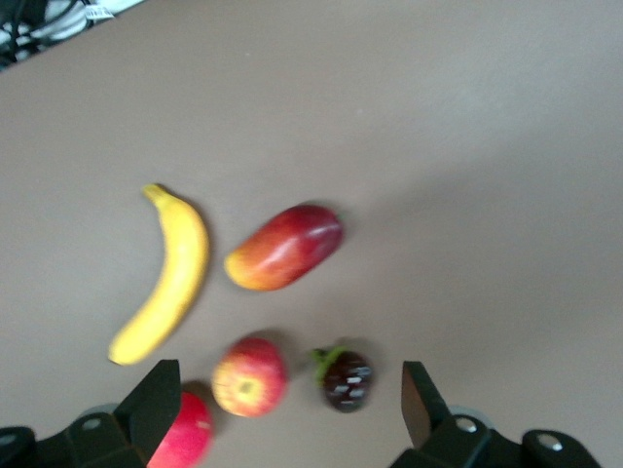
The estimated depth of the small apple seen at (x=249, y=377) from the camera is 36 centimeters.
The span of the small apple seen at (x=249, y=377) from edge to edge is 7 centimeters.
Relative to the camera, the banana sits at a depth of 38 centimeters.
